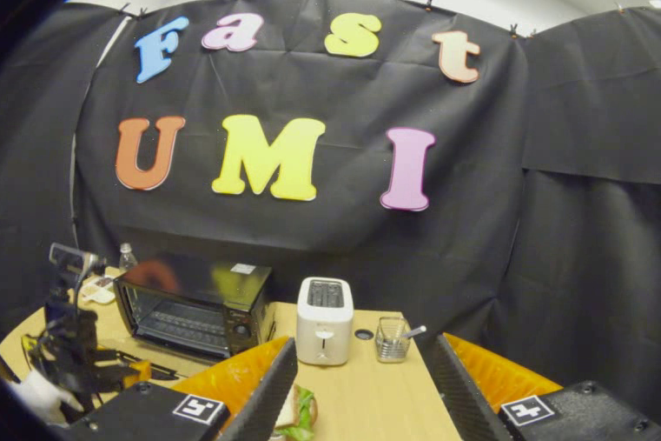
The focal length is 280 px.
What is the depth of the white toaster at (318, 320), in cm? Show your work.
Real span ≈ 11.6 cm
Opposite edges: (297, 319), (352, 322)
Apparent span = √((352 − 297)² + (322 − 319)²) = 55 px
Distance from the camera = focal length × real span ÷ apparent span = 280 × 11.6 ÷ 55 = 59.1 cm
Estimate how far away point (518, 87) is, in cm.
81.3
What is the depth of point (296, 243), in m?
0.883
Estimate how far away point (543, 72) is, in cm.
70.9
